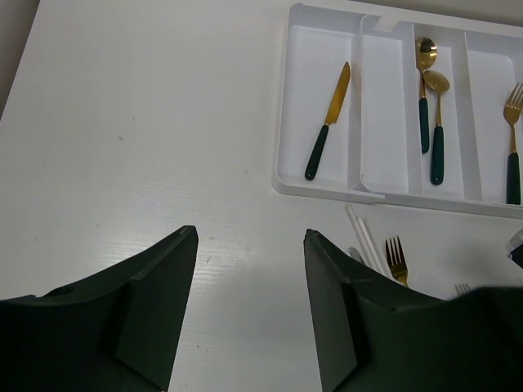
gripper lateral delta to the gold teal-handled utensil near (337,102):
10.9 centimetres to the right
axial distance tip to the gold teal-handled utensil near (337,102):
30.8 centimetres
